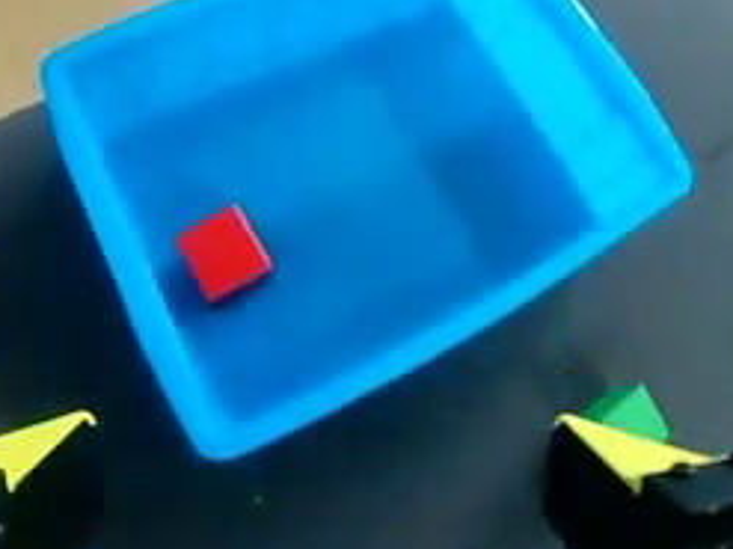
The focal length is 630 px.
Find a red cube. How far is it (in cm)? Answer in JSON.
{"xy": [227, 250], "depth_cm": 24.4}
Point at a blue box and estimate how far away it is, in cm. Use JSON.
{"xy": [592, 96], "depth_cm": 26.9}
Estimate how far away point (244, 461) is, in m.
0.249
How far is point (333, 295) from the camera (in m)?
0.274
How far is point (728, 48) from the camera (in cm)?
35.8
